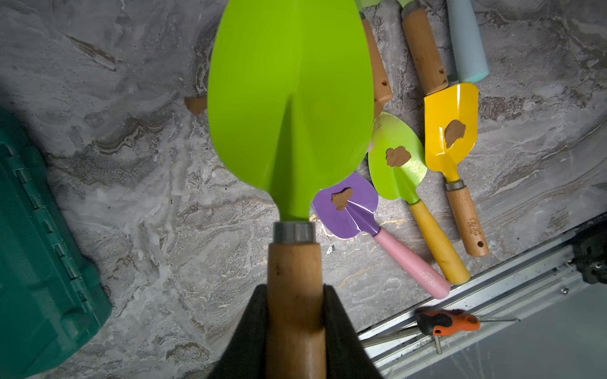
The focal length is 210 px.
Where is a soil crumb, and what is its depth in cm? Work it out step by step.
Pixel: (397, 155)
Opposite edges: (386, 159), (410, 154)
Apparent size = √((410 − 386)² + (159 − 154)²) = 25 px
Real size ≈ 3.0 cm
Distance = focal length × real size ÷ apparent size = 210 × 3.0 ÷ 25 = 25.2 cm
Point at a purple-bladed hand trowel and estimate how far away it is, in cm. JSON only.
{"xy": [344, 204], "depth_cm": 25.9}
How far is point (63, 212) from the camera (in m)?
0.23
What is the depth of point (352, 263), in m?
0.28
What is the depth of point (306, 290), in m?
0.07
